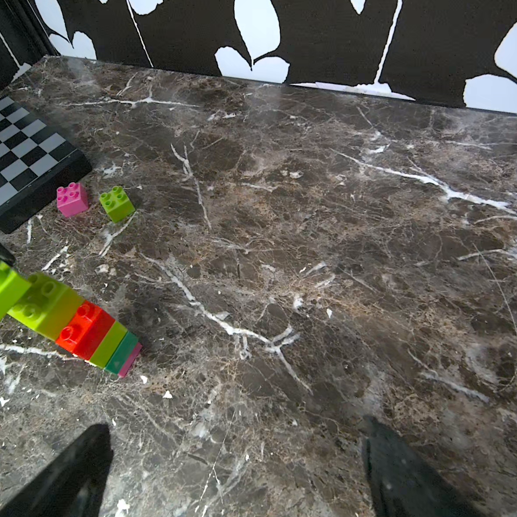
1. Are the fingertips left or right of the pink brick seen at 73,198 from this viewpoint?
right
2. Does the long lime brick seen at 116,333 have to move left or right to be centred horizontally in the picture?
right
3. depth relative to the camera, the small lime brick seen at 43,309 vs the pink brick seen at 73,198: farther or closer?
closer
